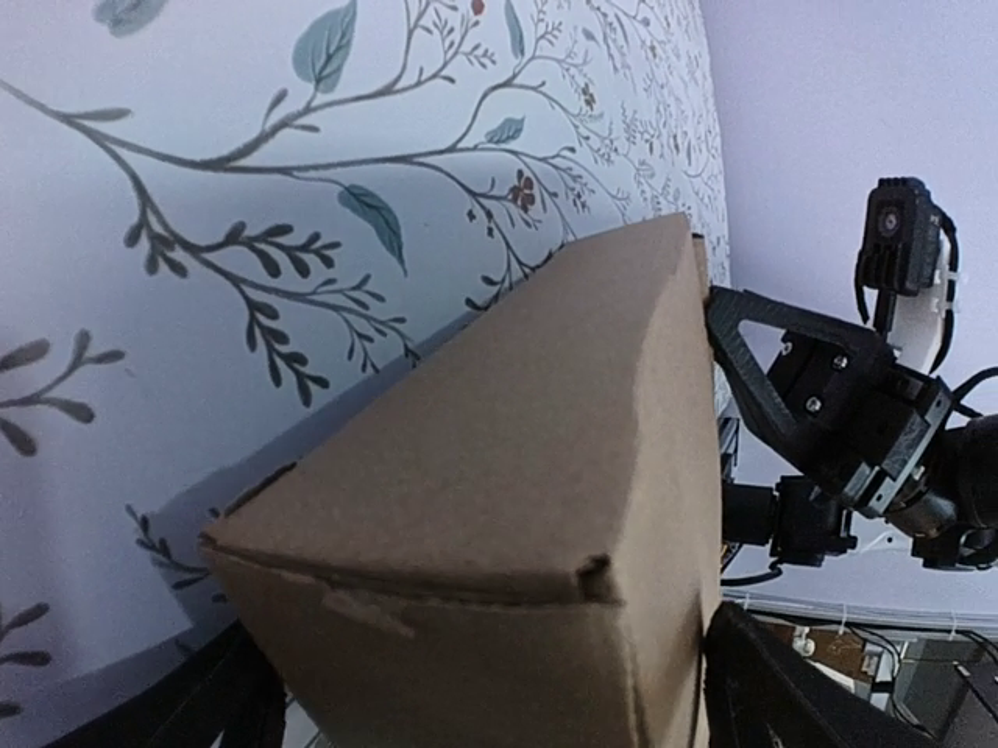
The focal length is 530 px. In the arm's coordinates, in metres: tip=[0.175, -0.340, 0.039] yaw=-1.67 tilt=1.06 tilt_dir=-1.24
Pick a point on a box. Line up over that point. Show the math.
Box: at (484, 569)
Going straight down, the gripper lands at: (349, 586)
Error right in the picture ≈ -0.034 m, ignoring height (the point only appears right of the landing spot because of the viewpoint)
Error up in the picture ≈ 0.034 m
Picture right, in the arm's axes = (cos(yaw), sin(yaw)) = (cos(-1.67), sin(-1.67)) = (-0.099, -0.995)
Picture up, in the arm's axes = (-sin(yaw), cos(yaw)) = (0.995, -0.099)
Move = error right × picture right + error up × picture up = -0.034 × (-0.099, -0.995) + 0.034 × (0.995, -0.099) = (0.037, 0.030) m
Target = tip + move = (0.175, -0.340) + (0.037, 0.030) = (0.212, -0.310) m
Distance to move = √(0.037² + 0.030²) = 0.048 m
Lined up already (within 0.02 m)? 0.048 ≥ 0.02, so no
